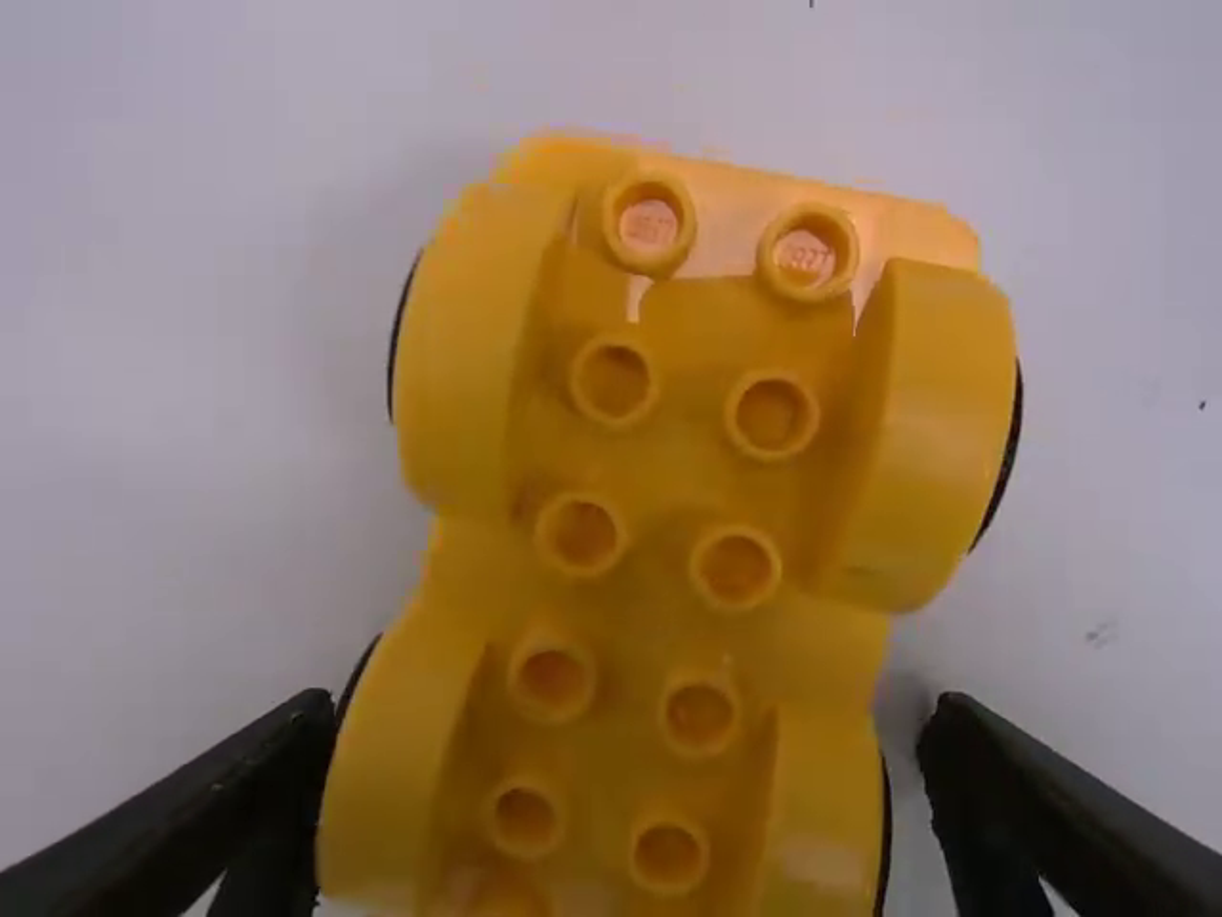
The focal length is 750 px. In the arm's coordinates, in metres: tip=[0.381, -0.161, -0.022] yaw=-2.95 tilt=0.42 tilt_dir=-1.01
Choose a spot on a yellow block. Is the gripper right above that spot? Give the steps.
Yellow block: at (707, 392)
Where the gripper would land: (631, 736)
Error right in the picture ≈ 0.010 m
Error up in the picture ≈ 0.043 m
Picture right, in the arm's axes = (cos(yaw), sin(yaw)) = (cos(-2.95), sin(-2.95)) = (-0.982, -0.190)
Picture up, in the arm's axes = (-sin(yaw), cos(yaw)) = (0.190, -0.982)
Move = error right × picture right + error up × picture up = 0.010 × (-0.982, -0.190) + 0.043 × (0.190, -0.982) = (-0.002, -0.044) m
Target = tip + move = (0.381, -0.161) + (-0.002, -0.044) = (0.379, -0.205) m
Length of the move = √((-0.002)² + (-0.044)²) = 0.044 m
Lined up (within 0.02 m)? 0.044 ≥ 0.02, so no
